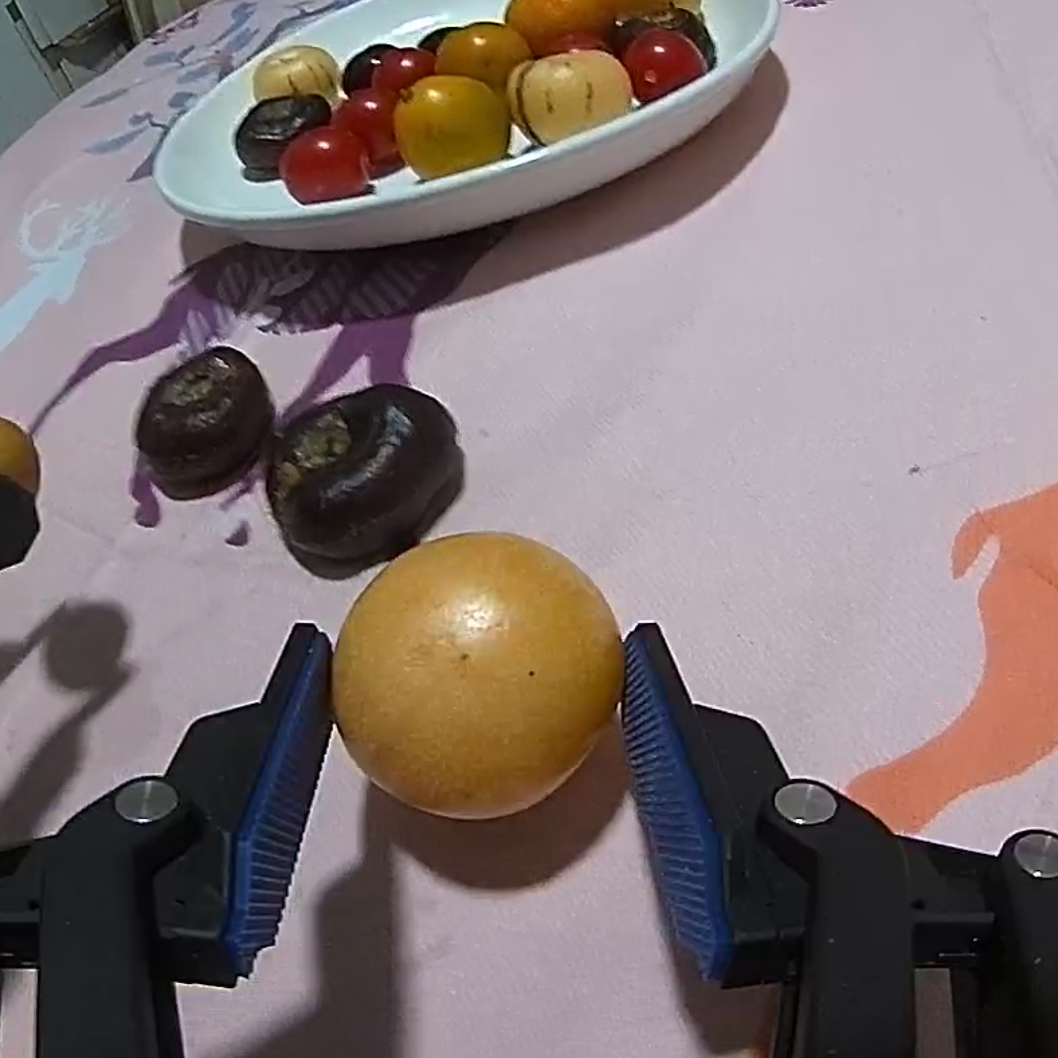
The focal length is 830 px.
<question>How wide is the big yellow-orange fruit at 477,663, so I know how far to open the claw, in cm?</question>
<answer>The big yellow-orange fruit at 477,663 has a width of 3.9 centimeters.</answer>
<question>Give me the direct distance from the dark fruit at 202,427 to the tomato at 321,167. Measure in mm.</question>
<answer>The vector from the dark fruit at 202,427 to the tomato at 321,167 has a length of 109 millimeters.</answer>
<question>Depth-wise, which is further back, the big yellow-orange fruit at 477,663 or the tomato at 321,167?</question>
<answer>Depth comparison of the big yellow-orange fruit at 477,663 and the tomato at 321,167: the farther is the tomato.</answer>
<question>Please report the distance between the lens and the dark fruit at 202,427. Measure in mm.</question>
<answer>Looking through the camera, the dark fruit at 202,427 is about 211 millimeters away.</answer>
